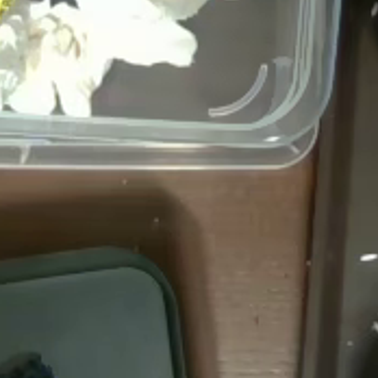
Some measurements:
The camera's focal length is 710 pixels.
Q: Give me the range from the camera to the spot at (168, 9). Tell me briefly.
A: About 26.1 centimeters.
Q: Quick one: depth of the spot at (157, 301)? Answer in a sentence.
A: It's roughly 29.4 centimeters from the lens.
Q: Using depth, how far is the spot at (222, 255) from the spot at (326, 215)? Tell me briefly.
A: Approximately 4.6 centimeters.
Q: From this vantage point, how far off is the spot at (174, 361)? Tell me briefly.
A: Close to 29.1 centimeters.
Q: Check whether the distance from the camera to the spot at (329, 131) is below 38 centimeters. Write 1 for yes and 0 for no.
A: 1
Q: I need the actual distance from the spot at (174, 361) to the spot at (157, 301), not the on-screen one. Tell me briefly.
A: roughly 2.5 centimeters
